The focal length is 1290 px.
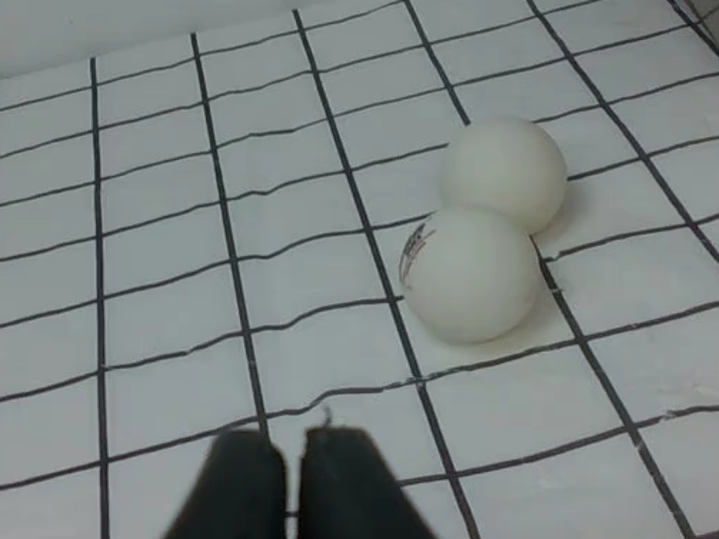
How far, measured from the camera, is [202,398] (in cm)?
37.8

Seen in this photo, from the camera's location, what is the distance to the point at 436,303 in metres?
0.361

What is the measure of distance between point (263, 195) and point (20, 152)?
11.9 centimetres

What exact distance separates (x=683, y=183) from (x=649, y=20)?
4.37 inches

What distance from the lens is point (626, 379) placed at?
0.354 metres

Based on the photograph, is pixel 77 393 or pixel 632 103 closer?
pixel 77 393

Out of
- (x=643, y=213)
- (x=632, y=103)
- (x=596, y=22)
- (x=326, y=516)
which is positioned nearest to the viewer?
(x=326, y=516)

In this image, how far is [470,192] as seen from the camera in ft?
1.299

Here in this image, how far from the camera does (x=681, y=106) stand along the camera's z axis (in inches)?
17.87

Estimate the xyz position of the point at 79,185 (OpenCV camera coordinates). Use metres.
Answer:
(-0.107, -0.032, 0.487)

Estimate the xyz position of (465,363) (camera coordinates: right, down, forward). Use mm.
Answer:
(30, 27, 370)

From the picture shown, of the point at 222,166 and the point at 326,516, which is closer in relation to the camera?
the point at 326,516

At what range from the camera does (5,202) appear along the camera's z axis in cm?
48.7

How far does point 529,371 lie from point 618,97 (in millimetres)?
142

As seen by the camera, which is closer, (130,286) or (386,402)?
(386,402)

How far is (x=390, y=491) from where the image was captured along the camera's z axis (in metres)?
0.102

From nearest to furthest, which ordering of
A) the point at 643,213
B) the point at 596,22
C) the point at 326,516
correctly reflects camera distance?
1. the point at 326,516
2. the point at 643,213
3. the point at 596,22

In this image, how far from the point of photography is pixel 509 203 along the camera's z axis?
0.393m

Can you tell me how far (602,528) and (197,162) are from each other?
0.229 meters

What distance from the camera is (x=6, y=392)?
395 mm

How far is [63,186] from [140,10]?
0.118 meters

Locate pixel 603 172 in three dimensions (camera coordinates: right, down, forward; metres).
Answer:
(0.080, -0.032, 0.432)
